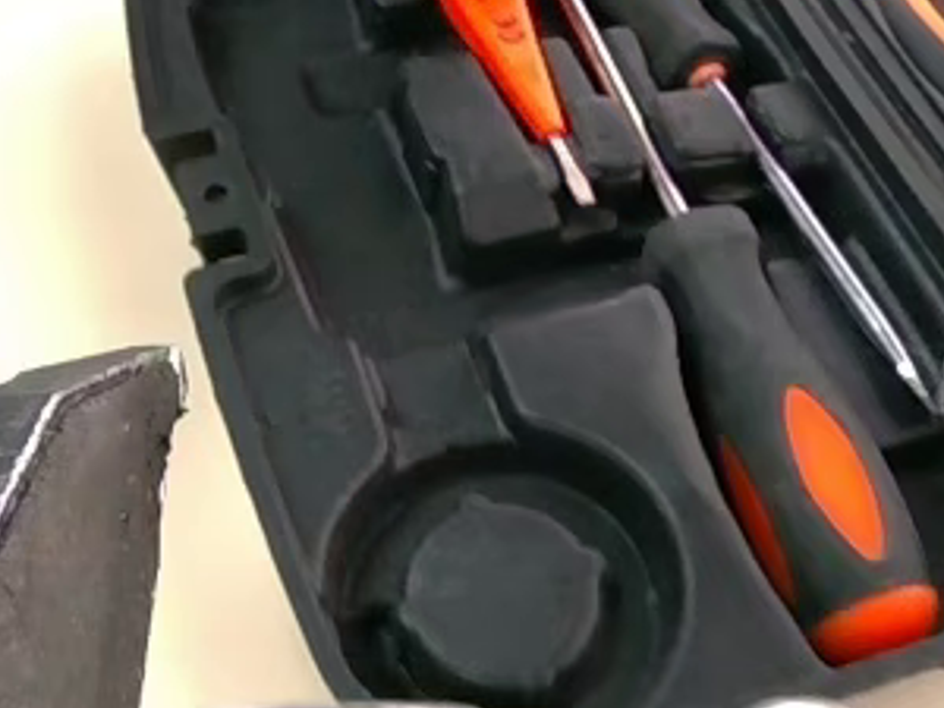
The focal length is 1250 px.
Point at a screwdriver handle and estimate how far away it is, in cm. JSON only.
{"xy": [807, 483], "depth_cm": 20.7}
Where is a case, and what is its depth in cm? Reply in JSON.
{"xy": [438, 341], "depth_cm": 24.4}
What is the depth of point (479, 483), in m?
0.22
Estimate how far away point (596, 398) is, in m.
0.22
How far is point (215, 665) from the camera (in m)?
0.21
